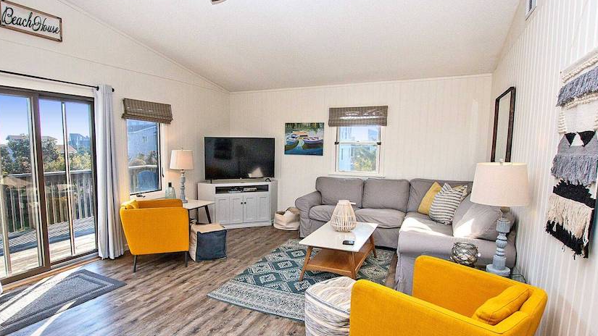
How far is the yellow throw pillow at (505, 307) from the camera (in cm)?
150.6
